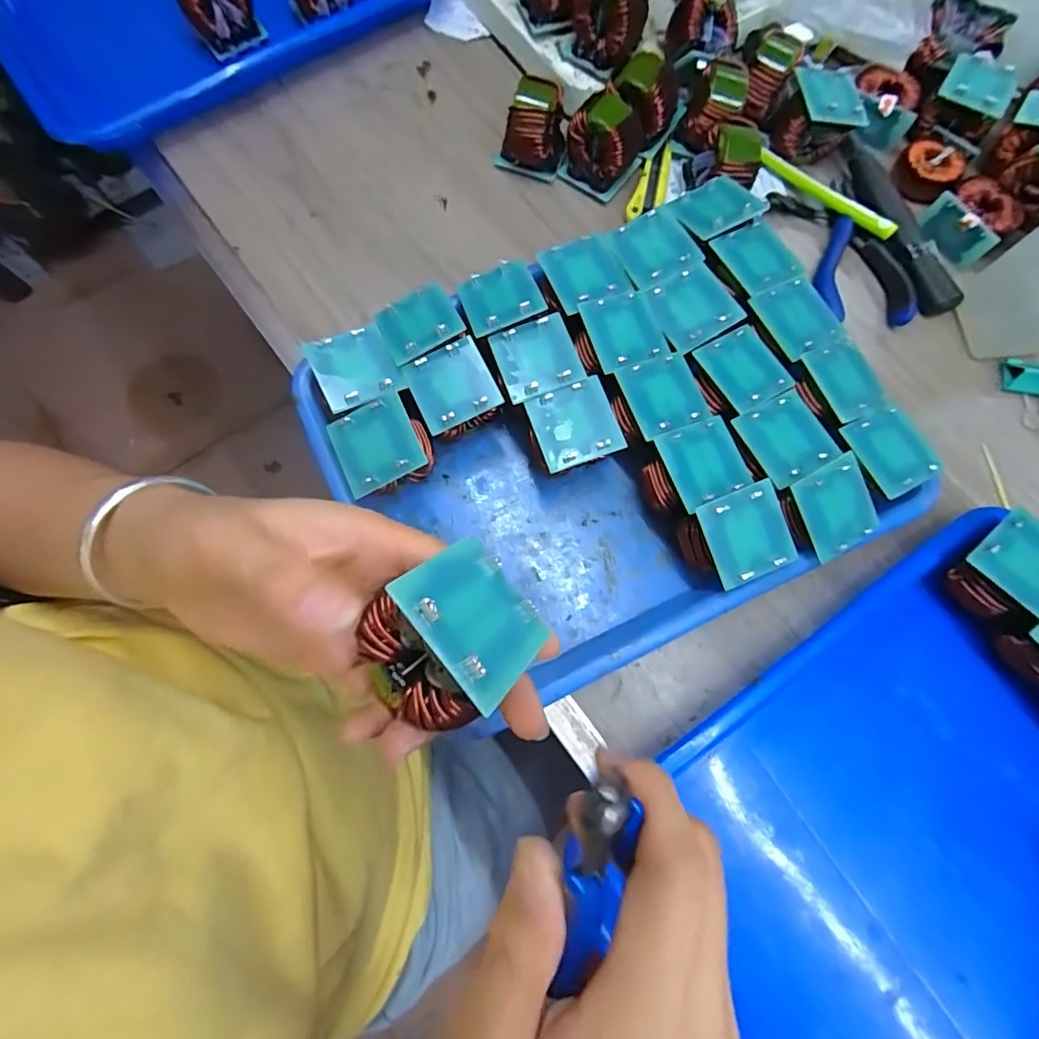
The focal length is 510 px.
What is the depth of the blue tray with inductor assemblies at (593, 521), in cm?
30.6
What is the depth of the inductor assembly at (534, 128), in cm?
36.8
